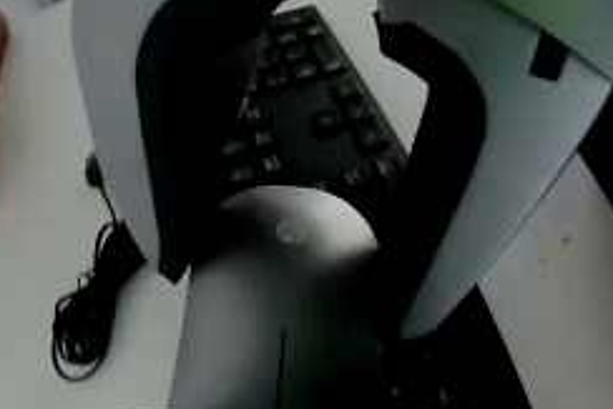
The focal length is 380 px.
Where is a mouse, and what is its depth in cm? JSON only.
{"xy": [275, 372], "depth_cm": 7.4}
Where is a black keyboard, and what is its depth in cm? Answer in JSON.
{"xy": [297, 91], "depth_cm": 23.2}
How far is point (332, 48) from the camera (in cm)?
24.3
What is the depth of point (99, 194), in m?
0.250
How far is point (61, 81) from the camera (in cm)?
31.1
